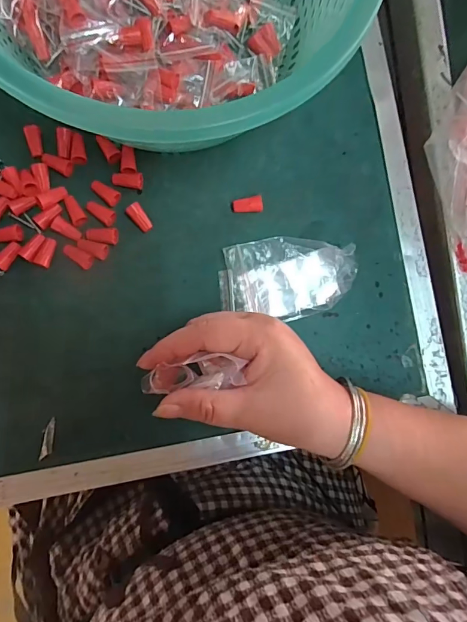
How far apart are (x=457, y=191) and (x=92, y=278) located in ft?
0.962

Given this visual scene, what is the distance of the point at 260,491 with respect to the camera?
0.379m

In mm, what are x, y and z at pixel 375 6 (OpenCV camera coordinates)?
(84, -179, 242)

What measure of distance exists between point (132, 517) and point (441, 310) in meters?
0.322

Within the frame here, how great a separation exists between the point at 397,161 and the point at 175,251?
20.3 cm

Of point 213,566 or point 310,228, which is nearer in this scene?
point 213,566

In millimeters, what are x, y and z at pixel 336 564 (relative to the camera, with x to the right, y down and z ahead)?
(60, 147, 239)

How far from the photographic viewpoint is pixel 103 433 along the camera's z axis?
30.7 cm

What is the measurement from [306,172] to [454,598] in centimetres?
29.5

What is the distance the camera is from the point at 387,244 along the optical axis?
1.120ft

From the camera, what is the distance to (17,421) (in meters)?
0.303

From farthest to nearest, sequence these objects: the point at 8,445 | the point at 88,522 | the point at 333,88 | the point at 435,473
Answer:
the point at 88,522
the point at 333,88
the point at 8,445
the point at 435,473

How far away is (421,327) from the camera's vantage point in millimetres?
338

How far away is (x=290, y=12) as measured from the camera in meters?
0.341

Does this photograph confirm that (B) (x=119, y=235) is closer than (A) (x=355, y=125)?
Yes

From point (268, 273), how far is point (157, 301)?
90mm

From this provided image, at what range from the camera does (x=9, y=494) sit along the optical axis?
0.970 ft

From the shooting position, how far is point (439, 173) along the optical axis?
1.112 ft

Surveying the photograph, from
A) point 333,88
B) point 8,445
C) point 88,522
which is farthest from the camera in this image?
point 88,522

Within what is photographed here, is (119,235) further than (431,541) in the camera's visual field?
No

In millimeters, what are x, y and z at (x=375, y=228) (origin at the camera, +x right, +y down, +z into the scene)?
(117, -68, 339)

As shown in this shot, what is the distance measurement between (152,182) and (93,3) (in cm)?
12.6

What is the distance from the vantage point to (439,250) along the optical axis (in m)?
0.342
